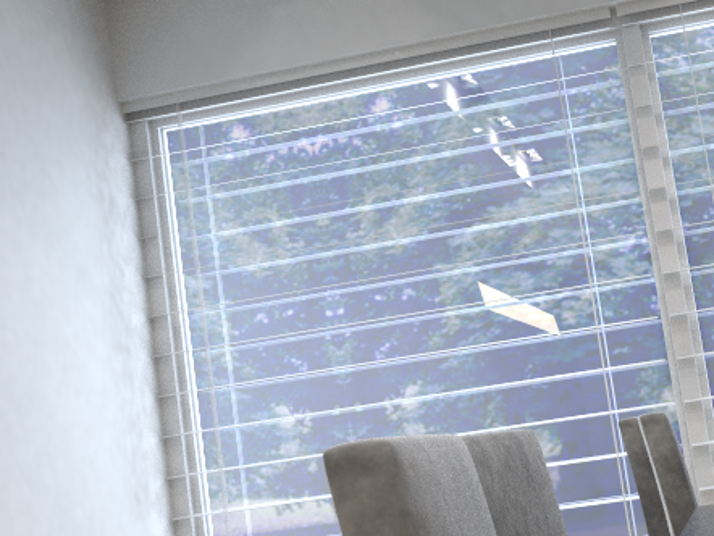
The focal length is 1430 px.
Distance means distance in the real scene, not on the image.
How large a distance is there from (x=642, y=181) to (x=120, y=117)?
6.04 ft

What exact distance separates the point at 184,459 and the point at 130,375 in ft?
1.26

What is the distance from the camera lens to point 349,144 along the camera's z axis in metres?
5.02

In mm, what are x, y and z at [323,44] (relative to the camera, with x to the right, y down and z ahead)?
(-112, -768, 4904)

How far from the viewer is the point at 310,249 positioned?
502 cm

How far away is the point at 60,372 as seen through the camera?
14.3ft

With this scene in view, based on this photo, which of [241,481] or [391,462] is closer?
[391,462]

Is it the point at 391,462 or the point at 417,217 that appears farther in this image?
the point at 417,217

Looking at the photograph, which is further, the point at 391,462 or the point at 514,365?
the point at 514,365

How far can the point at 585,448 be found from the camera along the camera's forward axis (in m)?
4.70

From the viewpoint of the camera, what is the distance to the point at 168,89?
5.04 metres

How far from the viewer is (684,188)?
4.69 meters

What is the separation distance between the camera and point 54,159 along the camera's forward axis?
14.9ft

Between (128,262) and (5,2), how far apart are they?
1.00 meters

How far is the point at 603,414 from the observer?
4.58m

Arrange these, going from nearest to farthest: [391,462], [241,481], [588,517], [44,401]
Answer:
[391,462] < [44,401] < [588,517] < [241,481]

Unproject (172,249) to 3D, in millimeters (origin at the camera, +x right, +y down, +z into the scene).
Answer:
(-652, -67, 5122)

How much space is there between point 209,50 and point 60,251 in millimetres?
967

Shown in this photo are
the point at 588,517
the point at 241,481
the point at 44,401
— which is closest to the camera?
the point at 44,401

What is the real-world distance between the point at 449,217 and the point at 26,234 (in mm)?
1426

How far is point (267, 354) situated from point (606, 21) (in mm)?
1636

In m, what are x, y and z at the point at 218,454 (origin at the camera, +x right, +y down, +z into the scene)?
(-0.48, 0.65, 5.04)

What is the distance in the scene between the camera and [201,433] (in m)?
5.06
